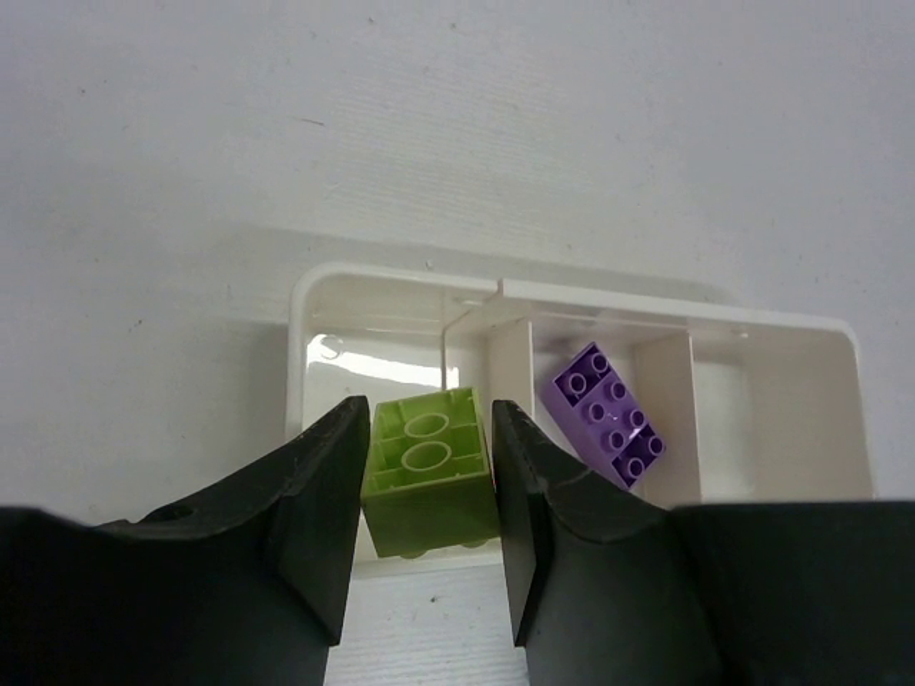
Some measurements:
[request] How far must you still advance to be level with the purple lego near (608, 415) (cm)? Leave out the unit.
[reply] 5.5
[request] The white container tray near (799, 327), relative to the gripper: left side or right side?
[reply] right
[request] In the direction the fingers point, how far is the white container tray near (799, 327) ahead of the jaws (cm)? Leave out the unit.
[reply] 9.1
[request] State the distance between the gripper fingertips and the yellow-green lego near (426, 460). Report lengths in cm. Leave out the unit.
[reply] 1.4
